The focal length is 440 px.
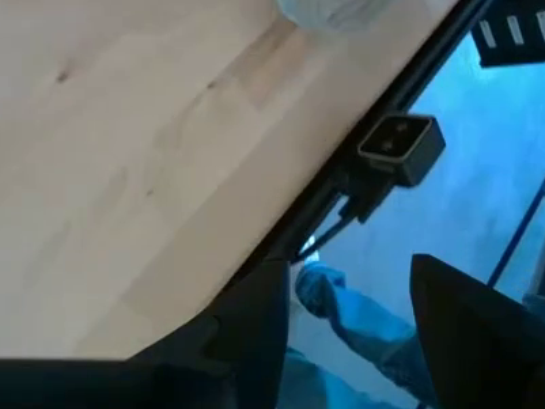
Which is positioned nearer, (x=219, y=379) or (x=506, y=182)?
(x=219, y=379)

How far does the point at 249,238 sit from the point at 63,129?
124mm

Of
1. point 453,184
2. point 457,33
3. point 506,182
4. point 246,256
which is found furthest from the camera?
point 506,182

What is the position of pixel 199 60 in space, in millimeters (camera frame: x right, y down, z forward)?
(-41, -81, 249)

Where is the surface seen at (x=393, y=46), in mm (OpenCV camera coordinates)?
(94, -123, 332)

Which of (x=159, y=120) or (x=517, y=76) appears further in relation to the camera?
(x=517, y=76)

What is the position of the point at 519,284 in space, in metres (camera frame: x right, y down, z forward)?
(1.338, 0.434, 2.274)

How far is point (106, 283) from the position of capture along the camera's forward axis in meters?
0.241

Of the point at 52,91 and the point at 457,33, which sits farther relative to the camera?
the point at 457,33

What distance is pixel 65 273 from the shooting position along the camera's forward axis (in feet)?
0.752

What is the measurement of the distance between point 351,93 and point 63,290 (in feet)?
0.729

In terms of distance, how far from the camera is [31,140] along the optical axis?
8.33 inches

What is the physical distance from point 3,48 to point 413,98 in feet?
0.905

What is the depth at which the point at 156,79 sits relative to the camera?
0.781ft

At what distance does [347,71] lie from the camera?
1.019 ft

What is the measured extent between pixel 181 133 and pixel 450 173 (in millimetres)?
1722

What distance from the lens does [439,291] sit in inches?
3.34

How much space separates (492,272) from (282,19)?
219.6 cm

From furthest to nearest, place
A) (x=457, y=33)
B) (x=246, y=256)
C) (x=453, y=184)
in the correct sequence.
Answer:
(x=453, y=184) → (x=457, y=33) → (x=246, y=256)

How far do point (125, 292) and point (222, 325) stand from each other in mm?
195

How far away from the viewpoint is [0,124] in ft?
0.670

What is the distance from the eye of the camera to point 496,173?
6.509ft

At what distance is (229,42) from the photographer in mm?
257
